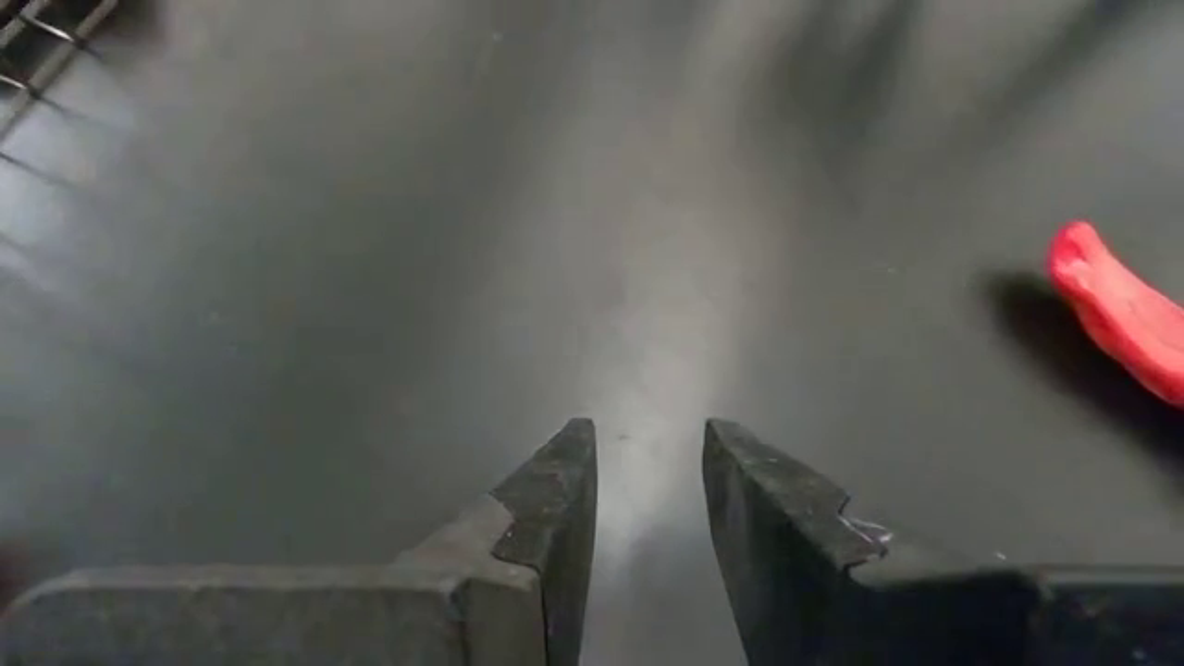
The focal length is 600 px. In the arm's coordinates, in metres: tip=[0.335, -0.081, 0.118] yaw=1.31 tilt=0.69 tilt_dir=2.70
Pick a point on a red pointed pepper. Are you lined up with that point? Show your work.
Red pointed pepper: at (1133, 320)
Spot straight below the gripper: (577, 492)
Offset right in the image ~ 0.218 m
Offset up in the image ~ 0.065 m
Image right, in the arm's axes = (cos(yaw), sin(yaw)) = (cos(1.31), sin(1.31)) = (0.258, 0.966)
Image up, in the arm's axes = (-sin(yaw), cos(yaw)) = (-0.966, 0.258)
Move = offset right * image right + offset up * image up = 0.218 * (0.258, 0.966) + 0.065 * (-0.966, 0.258) = (-0.007, 0.227) m
Goal = tip + move = (0.335, -0.081) + (-0.007, 0.227) = (0.328, 0.146) m
Distance to move = sqrt((-0.007)**2 + 0.227**2) = 0.227 m
Lined up (within 0.02 m)? 0.227 >= 0.02, so no
